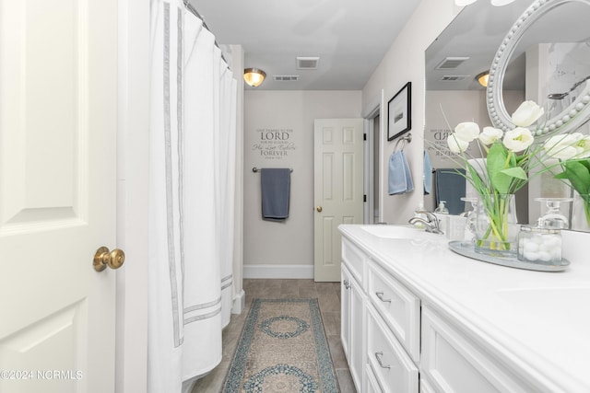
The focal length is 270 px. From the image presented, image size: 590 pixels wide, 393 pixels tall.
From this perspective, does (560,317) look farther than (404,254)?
No

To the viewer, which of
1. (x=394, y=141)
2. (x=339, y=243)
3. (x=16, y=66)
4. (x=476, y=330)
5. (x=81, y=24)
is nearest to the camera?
(x=476, y=330)

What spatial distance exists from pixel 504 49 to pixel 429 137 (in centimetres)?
59

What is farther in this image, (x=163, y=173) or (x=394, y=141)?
(x=394, y=141)

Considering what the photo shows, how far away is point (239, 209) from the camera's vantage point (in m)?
2.42

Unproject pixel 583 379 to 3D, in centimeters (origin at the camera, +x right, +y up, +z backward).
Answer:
(34, -21, -31)

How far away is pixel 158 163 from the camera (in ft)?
3.50

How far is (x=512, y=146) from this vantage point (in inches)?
33.8

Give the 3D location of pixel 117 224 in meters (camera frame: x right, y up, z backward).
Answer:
(-0.56, -0.09, -0.85)

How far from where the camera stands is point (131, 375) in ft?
2.89

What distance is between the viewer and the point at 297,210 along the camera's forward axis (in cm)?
341

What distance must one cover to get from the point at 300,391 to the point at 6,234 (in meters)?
1.44

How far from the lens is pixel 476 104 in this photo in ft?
4.13

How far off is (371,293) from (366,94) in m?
2.65

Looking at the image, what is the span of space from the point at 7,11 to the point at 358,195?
3034 mm

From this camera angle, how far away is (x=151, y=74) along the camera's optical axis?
3.48ft

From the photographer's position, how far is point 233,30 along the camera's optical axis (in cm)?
214

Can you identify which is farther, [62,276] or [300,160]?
[300,160]

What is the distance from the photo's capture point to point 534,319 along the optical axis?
0.46 m

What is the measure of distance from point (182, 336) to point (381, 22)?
2370 mm

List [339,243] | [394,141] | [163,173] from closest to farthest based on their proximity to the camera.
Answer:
[163,173] < [394,141] < [339,243]

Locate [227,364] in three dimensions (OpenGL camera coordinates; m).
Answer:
(-0.42, -1.03, -1.65)

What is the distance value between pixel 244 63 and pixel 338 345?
261 centimetres
